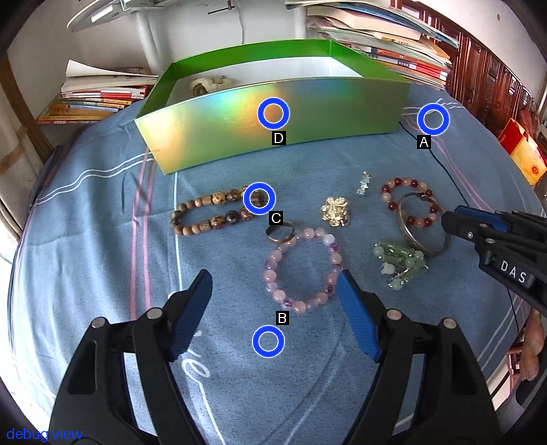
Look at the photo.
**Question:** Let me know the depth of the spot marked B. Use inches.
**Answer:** 4.5

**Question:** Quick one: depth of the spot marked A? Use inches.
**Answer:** 9.1

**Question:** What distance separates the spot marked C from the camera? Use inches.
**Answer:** 6.4

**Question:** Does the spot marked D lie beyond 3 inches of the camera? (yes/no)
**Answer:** Yes

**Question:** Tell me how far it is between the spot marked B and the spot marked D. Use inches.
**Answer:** 6.9

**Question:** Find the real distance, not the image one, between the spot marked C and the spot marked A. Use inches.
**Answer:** 12.0

